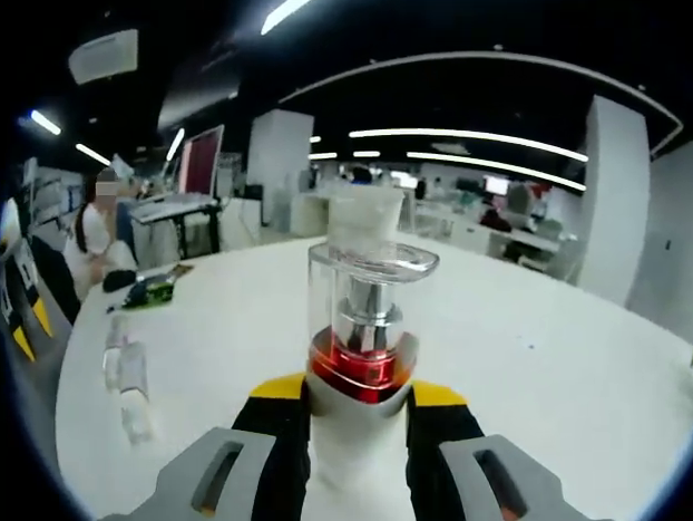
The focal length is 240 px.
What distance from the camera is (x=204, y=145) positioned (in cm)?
62.1

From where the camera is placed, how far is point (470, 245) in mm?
1989

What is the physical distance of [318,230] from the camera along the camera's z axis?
365.1 centimetres

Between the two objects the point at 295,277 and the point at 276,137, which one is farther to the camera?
the point at 276,137

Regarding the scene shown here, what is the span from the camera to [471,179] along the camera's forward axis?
3783mm

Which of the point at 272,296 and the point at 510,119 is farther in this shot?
the point at 510,119

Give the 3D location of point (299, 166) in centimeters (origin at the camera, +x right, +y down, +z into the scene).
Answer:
(-92.9, -181.3, 426.3)

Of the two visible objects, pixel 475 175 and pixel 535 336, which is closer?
pixel 535 336

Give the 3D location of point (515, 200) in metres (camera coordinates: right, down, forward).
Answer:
(2.689, -1.014, 3.008)

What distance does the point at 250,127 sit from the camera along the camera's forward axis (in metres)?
3.723

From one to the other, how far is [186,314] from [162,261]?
64.31 inches

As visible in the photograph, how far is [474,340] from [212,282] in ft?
1.559

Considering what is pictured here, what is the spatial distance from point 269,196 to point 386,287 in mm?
4481

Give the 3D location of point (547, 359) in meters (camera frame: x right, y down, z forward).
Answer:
(0.300, 0.146, 0.234)

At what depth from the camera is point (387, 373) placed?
0.071 meters

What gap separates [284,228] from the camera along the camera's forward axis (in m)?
3.978

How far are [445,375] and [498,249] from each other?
2.247m

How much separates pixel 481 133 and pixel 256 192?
4.278 metres

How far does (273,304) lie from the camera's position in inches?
14.39

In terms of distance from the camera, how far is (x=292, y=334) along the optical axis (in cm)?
29.4

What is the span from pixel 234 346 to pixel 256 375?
0.195ft

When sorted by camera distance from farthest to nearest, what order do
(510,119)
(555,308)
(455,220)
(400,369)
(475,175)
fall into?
1. (475,175)
2. (510,119)
3. (455,220)
4. (555,308)
5. (400,369)

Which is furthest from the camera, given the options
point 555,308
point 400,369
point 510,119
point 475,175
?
point 475,175
